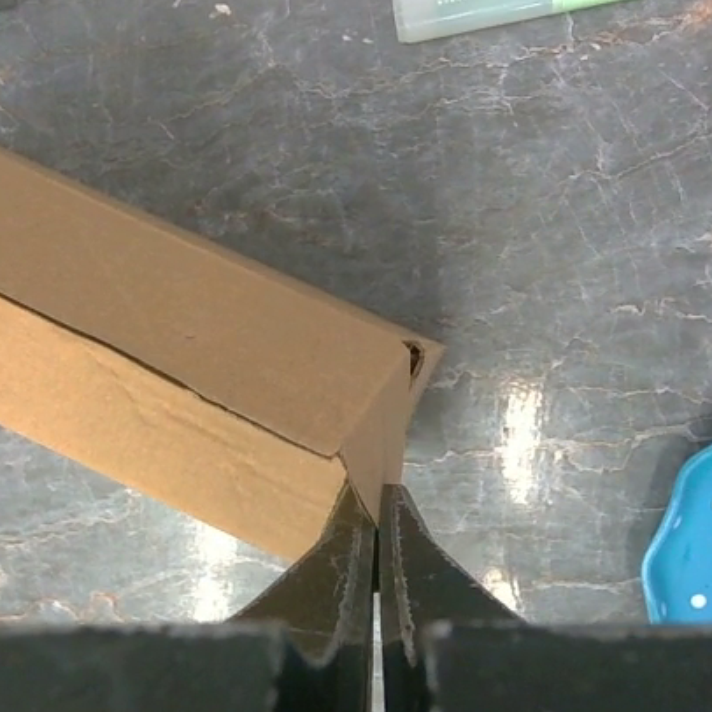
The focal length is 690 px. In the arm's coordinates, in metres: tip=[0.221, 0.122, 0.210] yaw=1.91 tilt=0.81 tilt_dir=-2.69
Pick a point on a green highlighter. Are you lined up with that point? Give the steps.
Green highlighter: at (455, 6)
Going straight down, the gripper lands at: (428, 418)
Offset right in the picture ≈ 0.013 m
Offset up in the picture ≈ 0.193 m
Picture right, in the arm's axes = (cos(yaw), sin(yaw)) = (cos(1.91), sin(1.91)) = (-0.333, 0.943)
Picture up, in the arm's axes = (-sin(yaw), cos(yaw)) = (-0.943, -0.333)
Move = offset right × picture right + offset up × picture up = 0.013 × (-0.333, 0.943) + 0.193 × (-0.943, -0.333) = (-0.186, -0.052) m
Target = tip + move = (0.221, 0.122) + (-0.186, -0.052) = (0.035, 0.070) m
Length of the move = √((-0.186)² + (-0.052)²) = 0.193 m
Lined up (within 0.02 m)? 0.193 ≥ 0.02, so no
